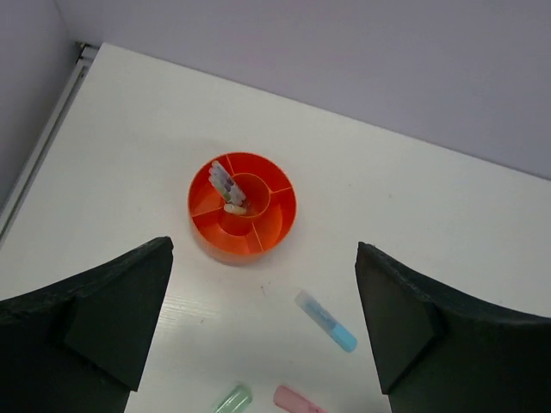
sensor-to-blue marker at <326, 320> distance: 51.8cm.
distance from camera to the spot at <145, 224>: 51.2cm.
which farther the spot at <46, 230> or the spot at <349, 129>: The spot at <349, 129>.
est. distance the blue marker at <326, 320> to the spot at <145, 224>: 31.2cm.
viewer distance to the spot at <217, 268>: 51.6cm.
